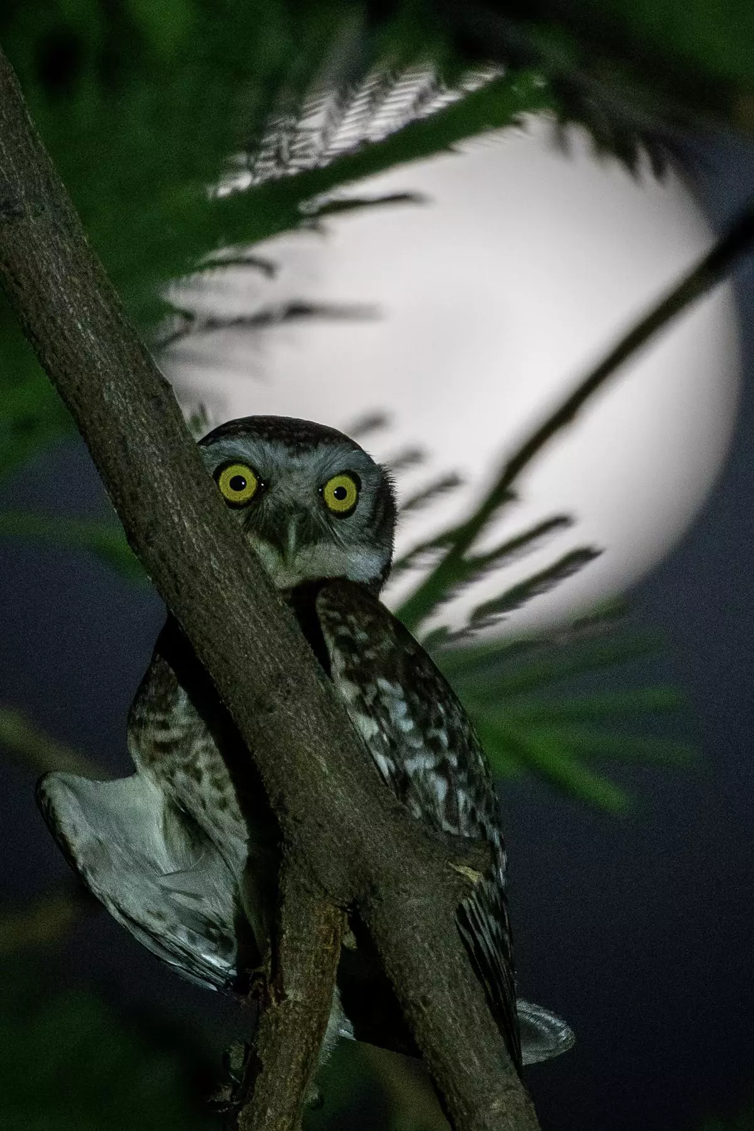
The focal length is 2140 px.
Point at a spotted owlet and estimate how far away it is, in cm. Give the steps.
Position in the image: (224, 819)
Opposite edges: (287, 421), (332, 1027)
Apparent size = sqrt((332 - 287)**2 + (1027 - 421)**2) = 608 px
True size ~ 17.5 cm
Depth = focal length * true size / apparent size = 2140 * 17.5 / 608 = 61.6 cm
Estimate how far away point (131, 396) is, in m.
0.439
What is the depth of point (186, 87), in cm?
51.8
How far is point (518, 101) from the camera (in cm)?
49.7
